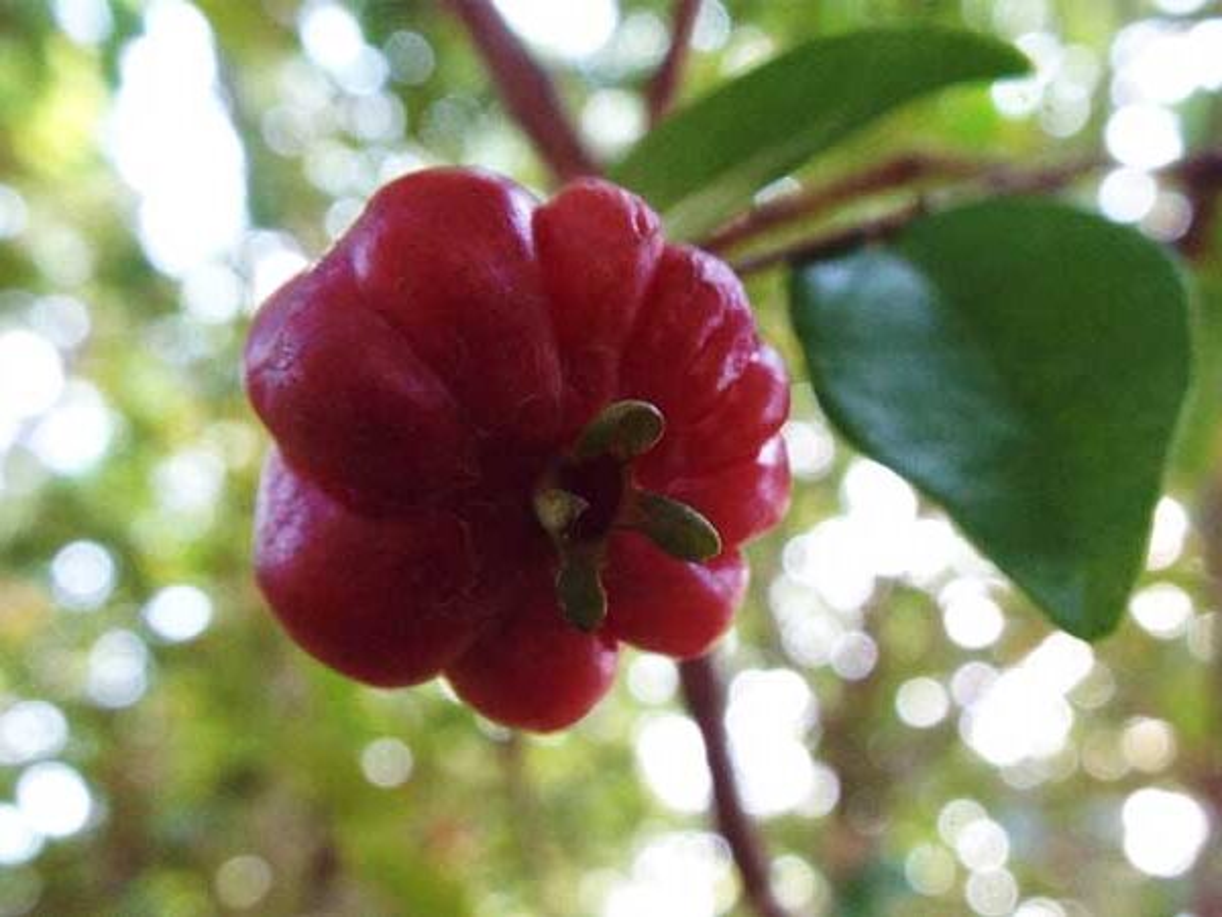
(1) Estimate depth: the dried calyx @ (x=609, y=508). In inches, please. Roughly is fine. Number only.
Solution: 5
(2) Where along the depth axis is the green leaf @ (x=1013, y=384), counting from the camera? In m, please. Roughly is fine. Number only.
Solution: 0.13
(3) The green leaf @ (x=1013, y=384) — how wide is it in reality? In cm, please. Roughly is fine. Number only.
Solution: 2
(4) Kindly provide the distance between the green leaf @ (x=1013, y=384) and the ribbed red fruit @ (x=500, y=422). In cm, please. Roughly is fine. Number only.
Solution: 3
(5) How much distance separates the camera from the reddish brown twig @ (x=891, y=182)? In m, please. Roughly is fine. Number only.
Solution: 0.17
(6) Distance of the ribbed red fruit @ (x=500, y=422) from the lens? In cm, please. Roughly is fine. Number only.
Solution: 12
